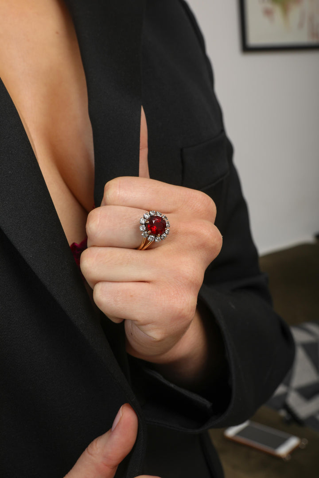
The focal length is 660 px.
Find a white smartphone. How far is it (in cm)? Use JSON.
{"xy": [264, 438], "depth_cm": 113.7}
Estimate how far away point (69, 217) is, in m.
0.522
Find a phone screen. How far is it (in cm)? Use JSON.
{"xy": [263, 436], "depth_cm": 114.4}
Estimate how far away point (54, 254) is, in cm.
45.3
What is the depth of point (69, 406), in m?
0.498
